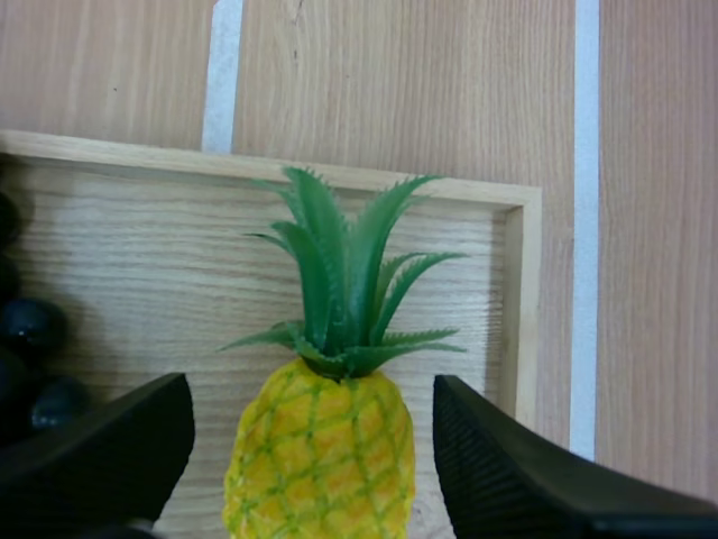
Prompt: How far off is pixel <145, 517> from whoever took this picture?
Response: 9.1 centimetres

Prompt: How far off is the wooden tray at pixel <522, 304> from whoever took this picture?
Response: 16.6 centimetres

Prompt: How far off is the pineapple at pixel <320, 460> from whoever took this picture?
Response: 11.5 centimetres

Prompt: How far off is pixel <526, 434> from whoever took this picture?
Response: 7.9 centimetres

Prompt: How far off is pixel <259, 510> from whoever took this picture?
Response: 11.5 centimetres

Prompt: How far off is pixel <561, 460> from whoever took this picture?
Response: 6.9 centimetres

